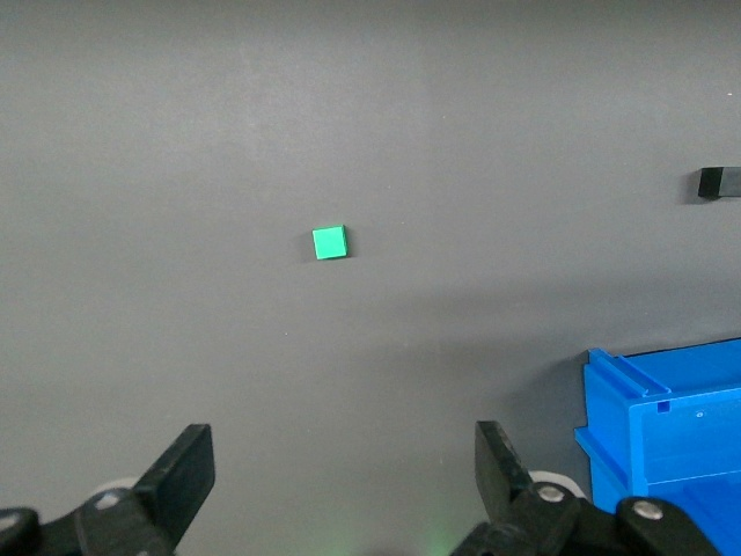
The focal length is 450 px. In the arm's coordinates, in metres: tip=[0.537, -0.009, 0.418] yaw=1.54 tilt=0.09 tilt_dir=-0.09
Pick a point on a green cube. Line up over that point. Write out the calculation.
Green cube: at (330, 243)
Where the gripper would land: (368, 272)
Gap right in the picture ~ -0.044 m
Gap up in the picture ~ 0.041 m
Picture right, in the arm's axes = (cos(yaw), sin(yaw)) = (cos(1.54), sin(1.54)) = (0.031, 1.000)
Picture up, in the arm's axes = (-sin(yaw), cos(yaw)) = (-1.000, 0.031)
Move = gap right * picture right + gap up * picture up = -0.044 * (0.031, 1.000) + 0.041 * (-1.000, 0.031) = (-0.042, -0.043) m
Target = tip + move = (0.537, -0.009) + (-0.042, -0.043) = (0.495, -0.052) m
Distance to move = sqrt((-0.042)**2 + (-0.043)**2) = 0.060 m
Lined up to begin with (within 0.02 m)? 0.060 >= 0.02, so no
